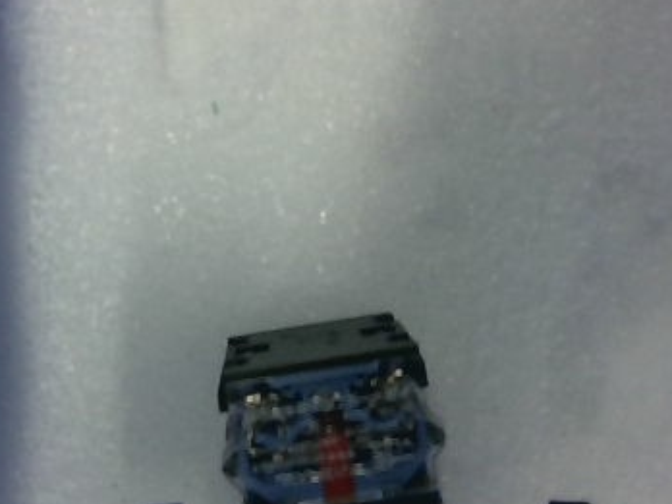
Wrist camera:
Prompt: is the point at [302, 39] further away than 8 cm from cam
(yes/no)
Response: yes

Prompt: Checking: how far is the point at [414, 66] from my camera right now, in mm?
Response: Close to 164 mm.

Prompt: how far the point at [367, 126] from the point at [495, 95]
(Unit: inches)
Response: Approximately 1.0 in.

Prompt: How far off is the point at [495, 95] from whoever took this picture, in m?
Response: Close to 0.166 m.

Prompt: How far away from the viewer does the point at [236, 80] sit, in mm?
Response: The depth is 163 mm.

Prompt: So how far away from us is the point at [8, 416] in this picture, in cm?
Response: Its depth is about 16.9 cm.

